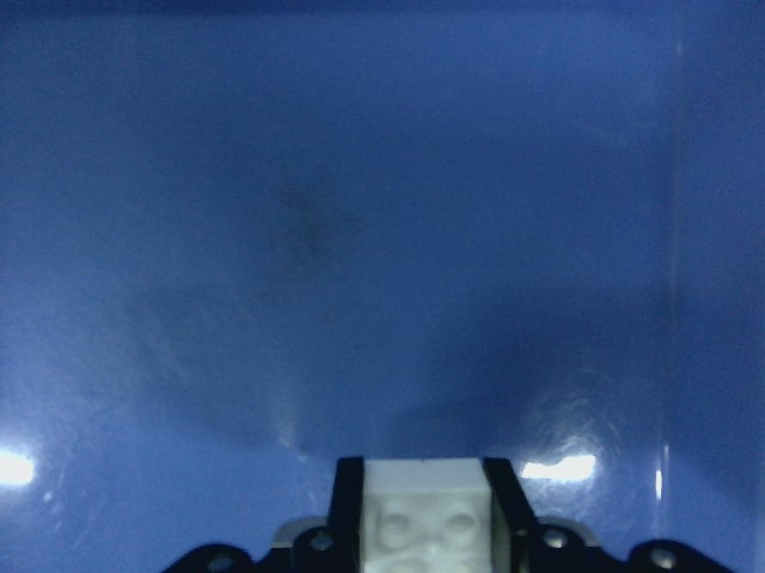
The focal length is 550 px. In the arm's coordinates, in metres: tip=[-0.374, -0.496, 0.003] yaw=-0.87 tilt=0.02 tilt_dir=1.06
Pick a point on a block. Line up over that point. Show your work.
Block: at (426, 510)
Spot straight below the gripper: (428, 486)
Gap right in the image ≈ -0.002 m
Gap up in the image ≈ 0.002 m
Image right, in the arm's axes = (cos(yaw), sin(yaw)) = (cos(-0.87), sin(-0.87)) = (0.645, -0.764)
Image up, in the arm's axes = (-sin(yaw), cos(yaw)) = (0.764, 0.645)
Move = gap right × image right + gap up × image up = -0.002 × (0.645, -0.764) + 0.002 × (0.764, 0.645) = (0.000, 0.003) m
New position = tip + move = (-0.374, -0.496) + (0.000, 0.003) = (-0.374, -0.493) m
Length of the move = √(0.000² + 0.003²) = 0.003 m
Lined up to begin with (within 0.02 m)? 0.003 < 0.02, so yes
